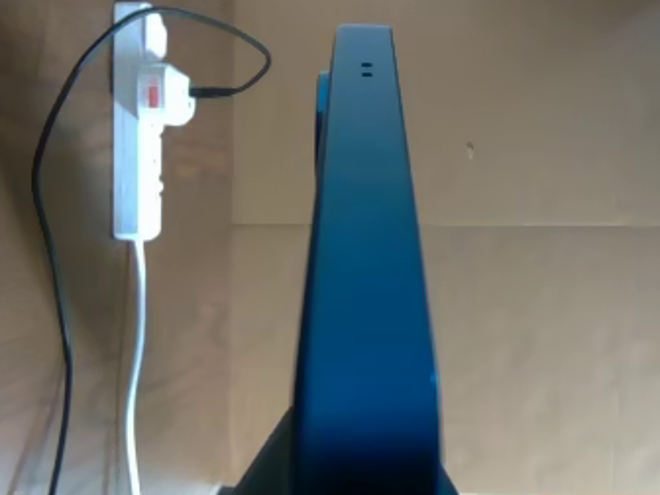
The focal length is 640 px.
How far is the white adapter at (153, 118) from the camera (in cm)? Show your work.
Physical size ≈ 20.0 cm
Edge pixels: (153, 14), (153, 238)
Size in pixels = 238 − 14 = 224 px
Distance = focal length × physical size ÷ size in pixels = 640 × 20.0 ÷ 224 = 57.1 cm
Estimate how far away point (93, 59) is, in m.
0.52
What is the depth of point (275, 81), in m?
0.99
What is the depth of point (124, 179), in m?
0.55
